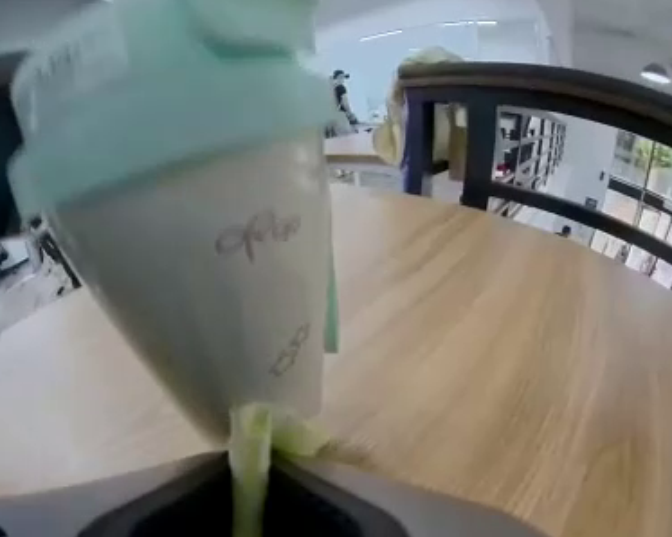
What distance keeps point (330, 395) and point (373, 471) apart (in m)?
0.060

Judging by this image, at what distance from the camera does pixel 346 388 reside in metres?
0.187

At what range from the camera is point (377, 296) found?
0.919 feet

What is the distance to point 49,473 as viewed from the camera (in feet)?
0.299

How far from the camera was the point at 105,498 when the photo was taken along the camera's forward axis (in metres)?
0.037

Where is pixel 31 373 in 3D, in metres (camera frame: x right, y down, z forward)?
(-0.338, 0.108, 0.166)

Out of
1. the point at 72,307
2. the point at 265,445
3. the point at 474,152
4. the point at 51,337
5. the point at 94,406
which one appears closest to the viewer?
the point at 265,445

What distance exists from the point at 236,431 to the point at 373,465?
10.2 centimetres

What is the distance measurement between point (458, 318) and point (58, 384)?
40.0 centimetres

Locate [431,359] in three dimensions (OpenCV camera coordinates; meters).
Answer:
(0.077, 0.068, 0.210)

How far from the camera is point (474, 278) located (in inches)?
11.98

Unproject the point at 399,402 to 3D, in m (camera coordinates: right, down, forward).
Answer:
(0.047, 0.089, 0.177)

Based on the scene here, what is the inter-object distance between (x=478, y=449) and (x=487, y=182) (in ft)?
1.829

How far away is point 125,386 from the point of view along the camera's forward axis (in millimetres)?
171

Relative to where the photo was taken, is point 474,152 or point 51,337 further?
point 474,152

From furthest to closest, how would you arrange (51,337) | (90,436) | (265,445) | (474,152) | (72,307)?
(474,152)
(72,307)
(51,337)
(90,436)
(265,445)

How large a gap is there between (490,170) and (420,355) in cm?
50.4

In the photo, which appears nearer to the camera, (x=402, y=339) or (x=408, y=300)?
(x=402, y=339)

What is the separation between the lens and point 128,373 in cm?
18.4

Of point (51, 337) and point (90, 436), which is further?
point (51, 337)

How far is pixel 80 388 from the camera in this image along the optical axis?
0.162 m

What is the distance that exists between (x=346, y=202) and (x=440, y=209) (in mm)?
173

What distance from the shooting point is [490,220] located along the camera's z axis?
45.2cm
